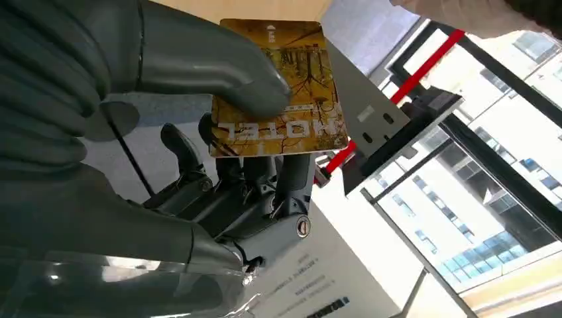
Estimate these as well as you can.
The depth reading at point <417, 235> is 3.40 metres.
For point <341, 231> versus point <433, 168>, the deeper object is point <433, 168>.
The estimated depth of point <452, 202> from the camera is 3.18 metres.
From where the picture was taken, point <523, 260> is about 2.92 metres away.
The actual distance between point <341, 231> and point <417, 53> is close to 1.81 metres.
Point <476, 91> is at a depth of 2.90 metres.
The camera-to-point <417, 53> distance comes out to 2.67 metres.
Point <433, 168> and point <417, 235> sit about 0.82 metres from each other.
